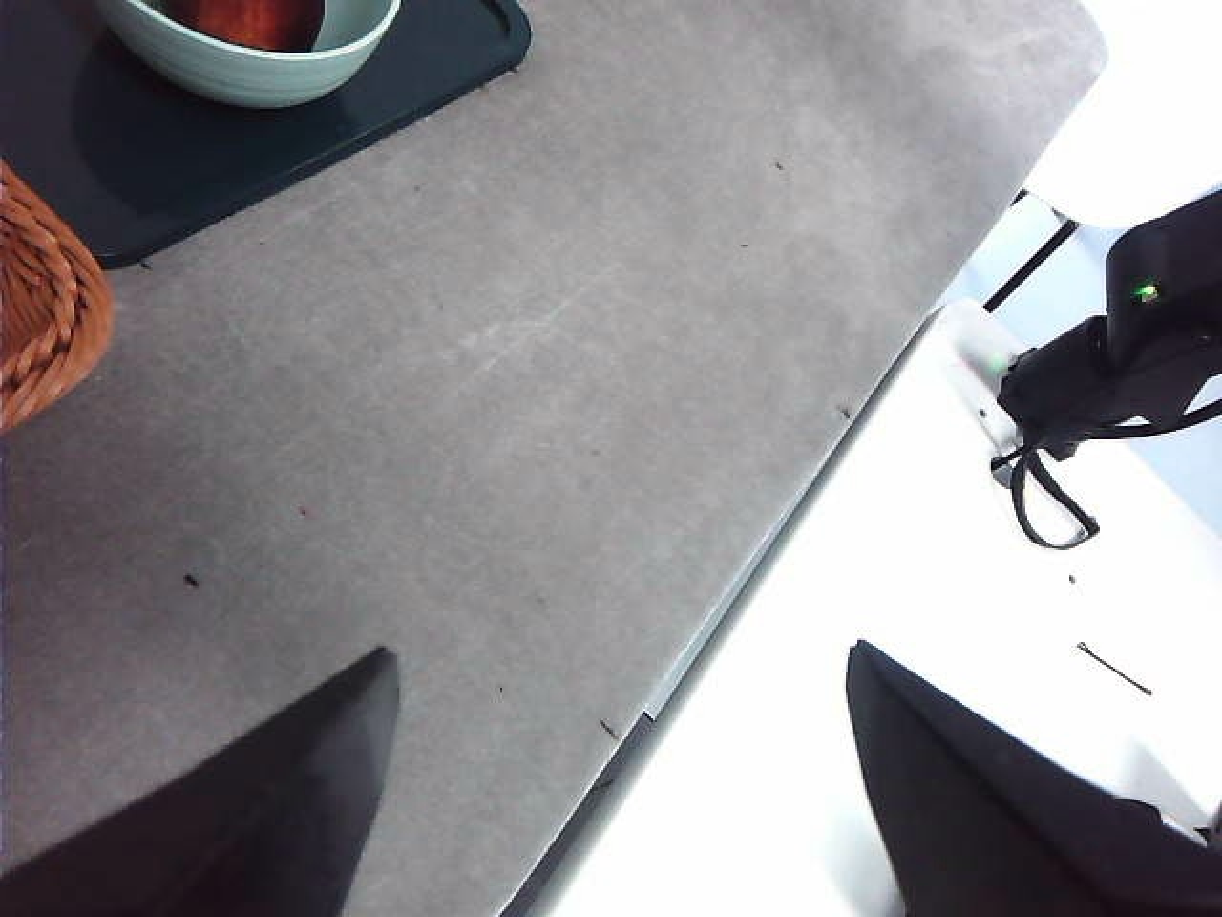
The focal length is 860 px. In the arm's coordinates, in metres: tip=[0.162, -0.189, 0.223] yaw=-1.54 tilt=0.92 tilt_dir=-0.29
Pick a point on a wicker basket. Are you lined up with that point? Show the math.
Wicker basket: pixel (58, 310)
Where the gripper would land if lowered vertically: (390, 824)
Error right in the picture: about -0.120 m
Error up in the picture: about 0.122 m
Picture right, in the arm's axes = (cos(yaw), sin(yaw)) = (cos(-1.54), sin(-1.54)) = (0.031, -1.000)
Picture up, in the arm's axes = (-sin(yaw), cos(yaw)) = (1.000, 0.031)
Move = error right * picture right + error up * picture up = -0.120 * (0.031, -1.000) + 0.122 * (1.000, 0.031) = (0.118, 0.124) m
New position = tip + move = (0.162, -0.189) + (0.118, 0.124) = (0.280, -0.065) m
Distance to move = sqrt(0.118^2 + 0.124^2) = 0.171 m
Lined up (within 0.02 m)? 0.171 >= 0.02, so no
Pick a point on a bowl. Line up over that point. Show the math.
Bowl: pixel (235, 75)
Where the gripper would land if lowered vertically: (390, 824)
Error right in the picture: about -0.098 m
Error up in the picture: about 0.249 m
Picture right, in the arm's axes = (cos(yaw), sin(yaw)) = (cos(-1.54), sin(-1.54)) = (0.031, -1.000)
Picture up, in the arm's axes = (-sin(yaw), cos(yaw)) = (1.000, 0.031)
Move = error right * picture right + error up * picture up = -0.098 * (0.031, -1.000) + 0.249 * (1.000, 0.031) = (0.246, 0.106) m
New position = tip + move = (0.162, -0.189) + (0.246, 0.106) = (0.408, -0.083) m
Distance to move = sqrt(0.246^2 + 0.106^2) = 0.268 m
Lined up already (within 0.02 m)? 0.268 >= 0.02, so no
